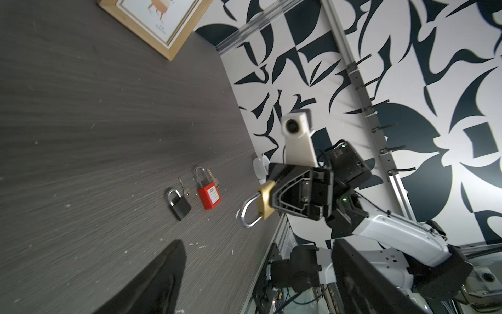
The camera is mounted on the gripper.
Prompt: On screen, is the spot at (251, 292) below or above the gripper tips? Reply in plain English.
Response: The spot at (251, 292) appears below the gripper tips in the frame.

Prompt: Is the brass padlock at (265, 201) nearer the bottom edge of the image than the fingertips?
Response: No.

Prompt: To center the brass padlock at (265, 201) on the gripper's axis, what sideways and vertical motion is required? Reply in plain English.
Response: To center the brass padlock at (265, 201) on the tool axis, the gripper moves 1.1 cm to the right and 4.5 cm down.

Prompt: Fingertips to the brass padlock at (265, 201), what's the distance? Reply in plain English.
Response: Distance from the claw tips to the brass padlock at (265, 201) is estimated at 9.8 cm.

